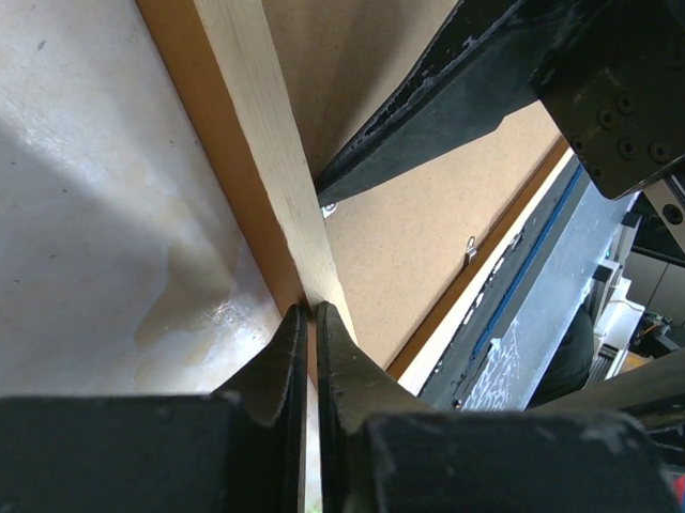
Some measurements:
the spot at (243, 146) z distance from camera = 10.1cm.
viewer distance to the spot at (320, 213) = 12.8cm.
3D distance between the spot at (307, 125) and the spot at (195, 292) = 5.8cm.
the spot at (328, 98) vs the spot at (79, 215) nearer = The spot at (79, 215).
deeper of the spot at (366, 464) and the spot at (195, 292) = The spot at (195, 292).
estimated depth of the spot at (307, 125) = 13.5cm.
